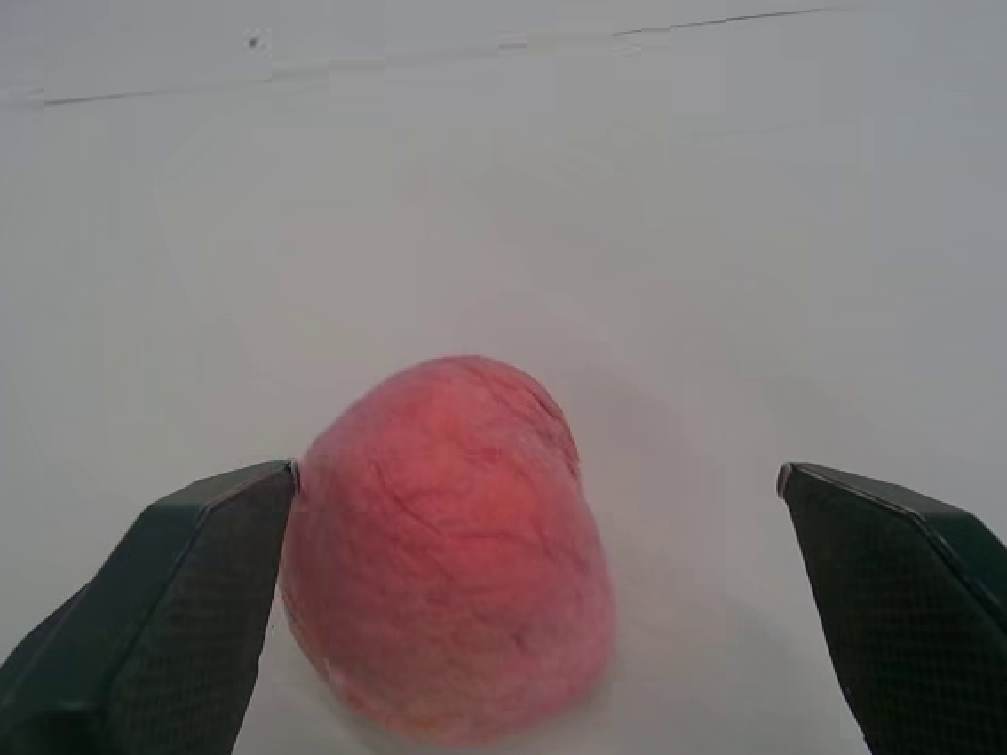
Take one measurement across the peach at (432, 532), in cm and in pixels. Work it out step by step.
True size ≈ 5.4 cm
Endpoints: (391, 376), (487, 742)
Size in the image = √((487 − 391)² + (742 − 376)²) = 378 px
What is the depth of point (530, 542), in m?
0.091
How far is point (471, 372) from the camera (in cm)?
10.3
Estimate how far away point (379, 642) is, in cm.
9.2
